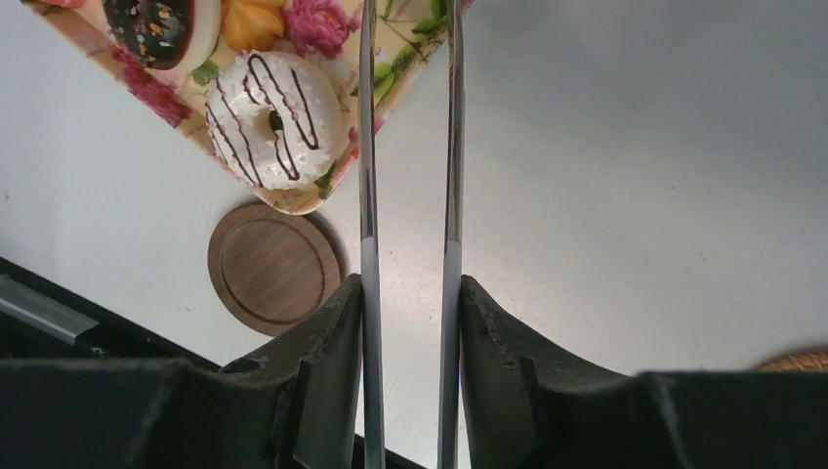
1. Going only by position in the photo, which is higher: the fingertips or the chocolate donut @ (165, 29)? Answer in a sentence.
In the photo, the chocolate donut @ (165, 29) appears higher than the fingertips.
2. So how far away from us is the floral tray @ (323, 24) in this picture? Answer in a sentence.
That's 213 millimetres.
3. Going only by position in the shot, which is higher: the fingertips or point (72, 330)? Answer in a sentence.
In the shot, the fingertips appear higher than point (72, 330).
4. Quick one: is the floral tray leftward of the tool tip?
yes
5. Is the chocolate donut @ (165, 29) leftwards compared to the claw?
yes
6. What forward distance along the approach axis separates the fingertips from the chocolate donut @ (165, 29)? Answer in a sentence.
That'd be 109 millimetres.
